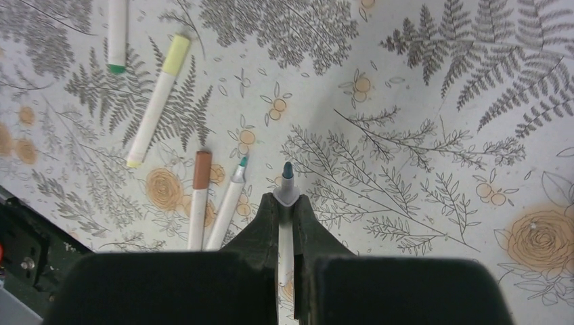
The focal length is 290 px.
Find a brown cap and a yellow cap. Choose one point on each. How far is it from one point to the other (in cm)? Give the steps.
Brown cap: pixel (202, 172), depth: about 24.1 cm
Yellow cap: pixel (180, 43), depth: about 22.3 cm
Gap in the image plane: about 10.0 cm
Depth gap = 24.1 - 22.3 = 1.8 cm
Distance = sqrt(gap in the image plane^2 + depth gap^2) = sqrt(10.0^2 + 1.8^2) = 10.2 cm
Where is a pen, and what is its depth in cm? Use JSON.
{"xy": [226, 211], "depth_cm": 24.5}
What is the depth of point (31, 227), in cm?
32.6
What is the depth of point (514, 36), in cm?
17.0
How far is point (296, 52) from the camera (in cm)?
20.7
